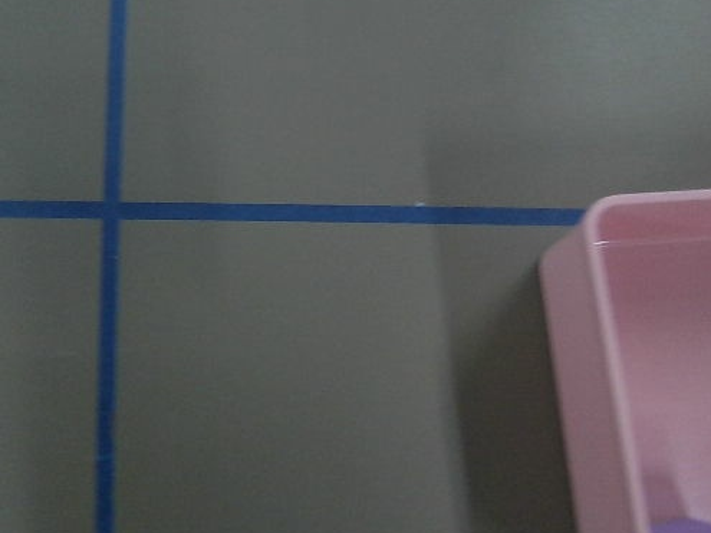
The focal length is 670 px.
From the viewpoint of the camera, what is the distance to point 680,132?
1.268 feet

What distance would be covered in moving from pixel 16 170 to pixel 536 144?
0.302 meters

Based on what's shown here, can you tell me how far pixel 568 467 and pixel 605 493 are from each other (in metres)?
0.064

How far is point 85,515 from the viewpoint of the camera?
0.366m

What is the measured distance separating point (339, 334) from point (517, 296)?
4.01 inches

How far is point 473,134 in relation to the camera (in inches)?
15.16

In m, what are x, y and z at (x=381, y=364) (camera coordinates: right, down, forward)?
(0.014, 0.054, 0.374)

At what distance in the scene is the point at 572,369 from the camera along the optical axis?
13.08 inches

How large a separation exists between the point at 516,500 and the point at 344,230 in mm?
175

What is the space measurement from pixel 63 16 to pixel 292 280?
0.690 feet

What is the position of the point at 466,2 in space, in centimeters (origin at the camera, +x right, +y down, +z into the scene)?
(6.5, -15.6, 39.2)

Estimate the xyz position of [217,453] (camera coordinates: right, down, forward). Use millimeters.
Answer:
(-76, 103, 369)

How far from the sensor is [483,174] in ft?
1.258

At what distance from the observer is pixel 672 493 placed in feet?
1.205

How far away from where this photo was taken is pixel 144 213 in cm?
38.0

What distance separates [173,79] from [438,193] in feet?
0.555

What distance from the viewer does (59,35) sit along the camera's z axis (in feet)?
1.273

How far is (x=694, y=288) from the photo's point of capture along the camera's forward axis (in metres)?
0.376
